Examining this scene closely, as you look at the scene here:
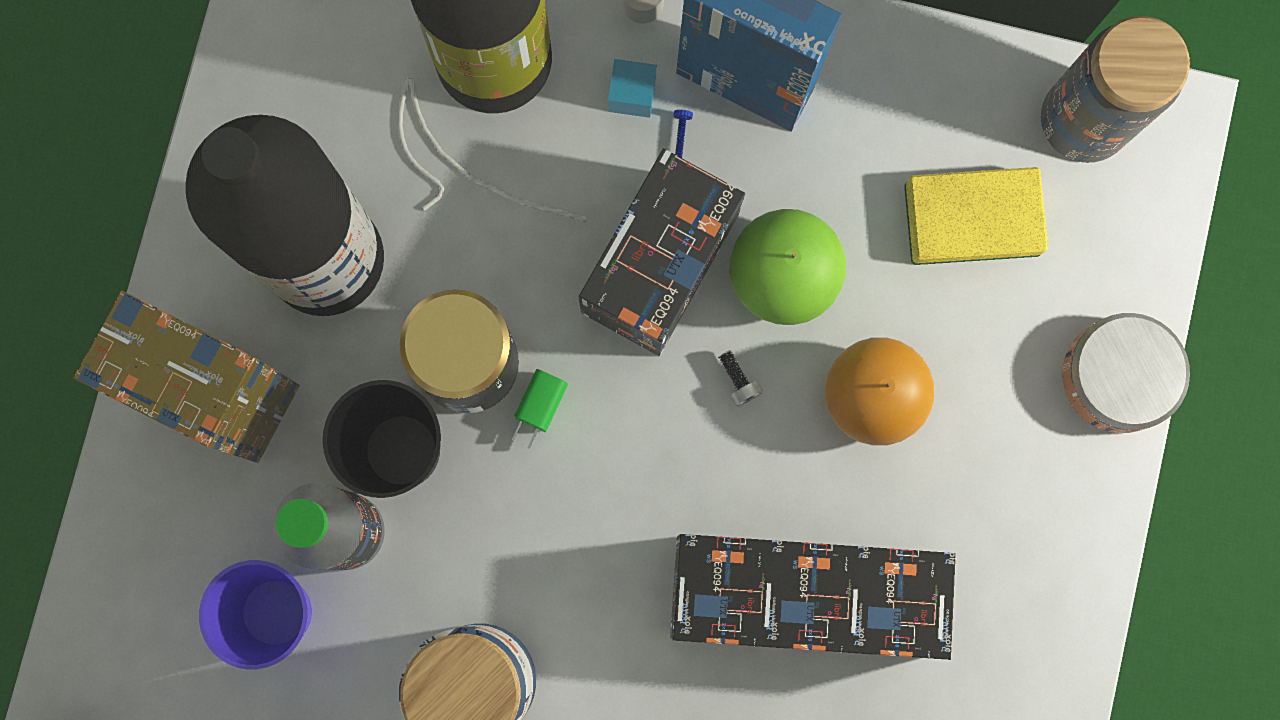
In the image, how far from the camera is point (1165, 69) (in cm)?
114.0

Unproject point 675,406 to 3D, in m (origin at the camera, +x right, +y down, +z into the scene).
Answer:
(0.026, 0.034, 1.256)

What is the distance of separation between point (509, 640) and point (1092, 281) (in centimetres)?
50.4

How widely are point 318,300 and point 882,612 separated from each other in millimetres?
445

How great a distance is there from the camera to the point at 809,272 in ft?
3.92

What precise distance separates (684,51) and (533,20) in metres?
0.14

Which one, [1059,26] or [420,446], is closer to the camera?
[420,446]

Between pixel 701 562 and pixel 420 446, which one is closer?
pixel 701 562

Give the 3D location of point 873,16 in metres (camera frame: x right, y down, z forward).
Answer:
(0.176, -0.260, 1.296)

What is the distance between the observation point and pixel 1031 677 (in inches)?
48.56

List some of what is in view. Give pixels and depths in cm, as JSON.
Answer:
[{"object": "box", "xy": [661, 252], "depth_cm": 119.3}]

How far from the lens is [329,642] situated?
1.23 metres

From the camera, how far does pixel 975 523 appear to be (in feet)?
4.09

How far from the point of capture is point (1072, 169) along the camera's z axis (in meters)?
1.28

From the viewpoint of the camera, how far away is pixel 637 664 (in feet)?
4.04

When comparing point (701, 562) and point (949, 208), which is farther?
point (949, 208)

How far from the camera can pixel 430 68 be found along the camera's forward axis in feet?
4.22

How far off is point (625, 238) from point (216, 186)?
0.31 metres
